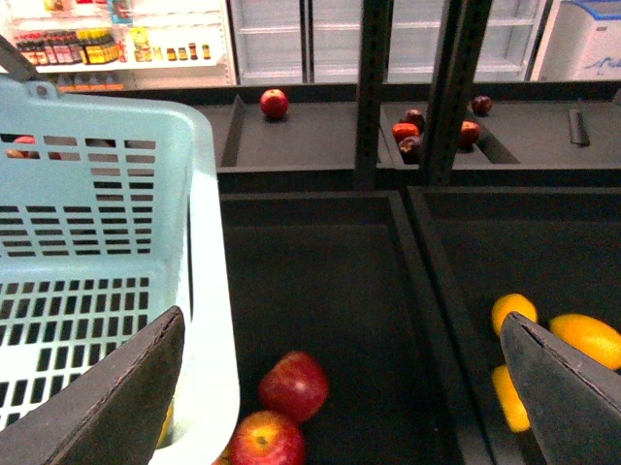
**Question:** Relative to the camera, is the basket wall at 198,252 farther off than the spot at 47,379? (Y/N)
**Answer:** N

